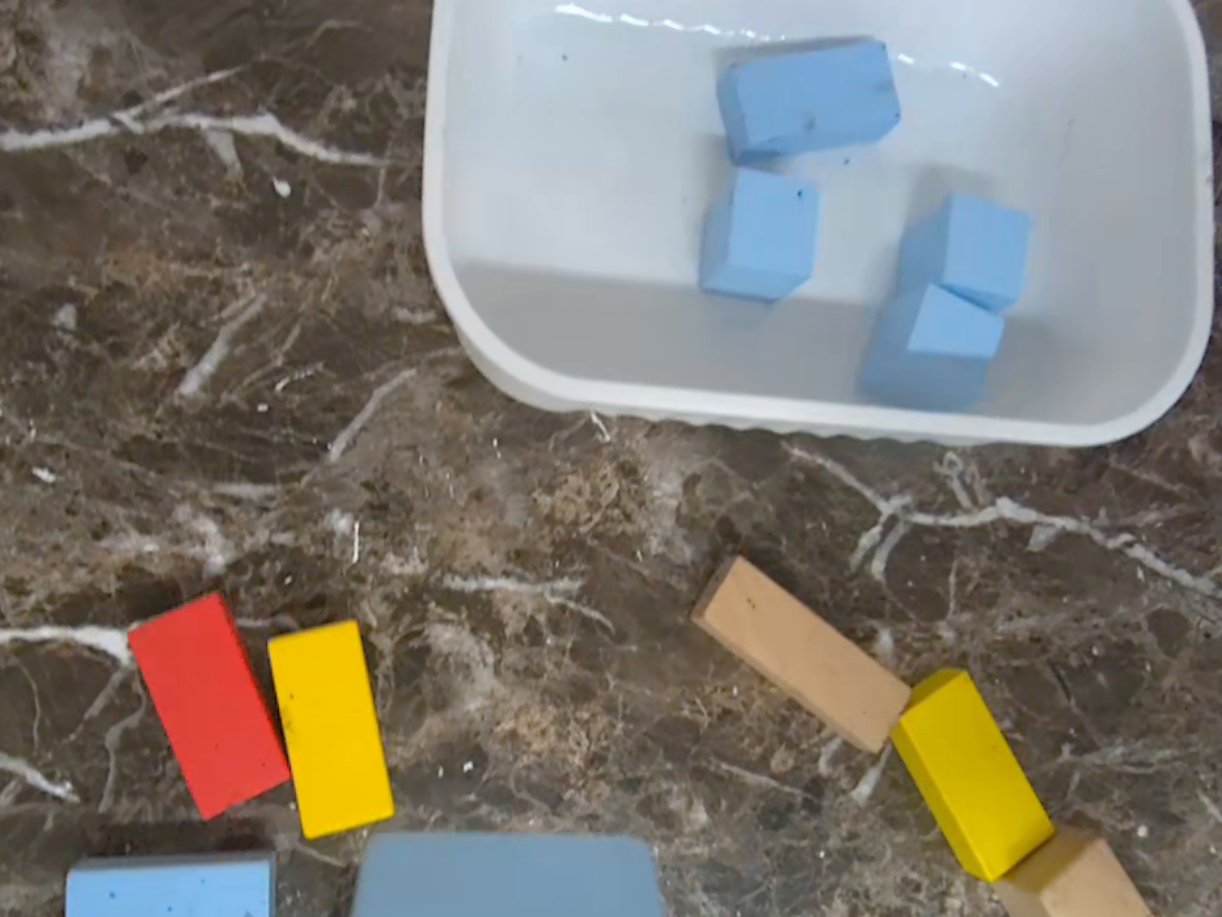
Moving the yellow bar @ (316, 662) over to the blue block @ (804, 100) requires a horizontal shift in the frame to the right.
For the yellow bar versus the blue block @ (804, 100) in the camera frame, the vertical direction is down.
